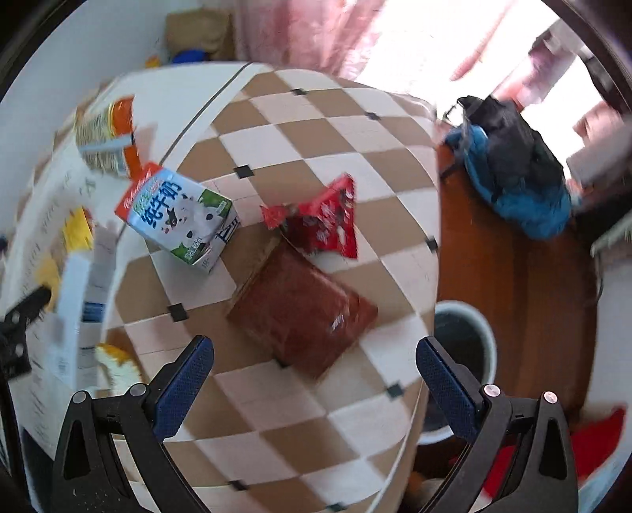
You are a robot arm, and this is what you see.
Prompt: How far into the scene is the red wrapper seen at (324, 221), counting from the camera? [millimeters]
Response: 143 millimeters

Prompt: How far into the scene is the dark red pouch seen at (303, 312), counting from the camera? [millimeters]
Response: 149 millimeters

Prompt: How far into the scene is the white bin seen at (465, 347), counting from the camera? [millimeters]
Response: 411 millimeters

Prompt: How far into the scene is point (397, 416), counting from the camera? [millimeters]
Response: 156 millimeters

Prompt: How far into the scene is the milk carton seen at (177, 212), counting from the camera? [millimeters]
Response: 137 millimeters

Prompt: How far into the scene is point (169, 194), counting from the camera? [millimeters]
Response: 139 millimeters

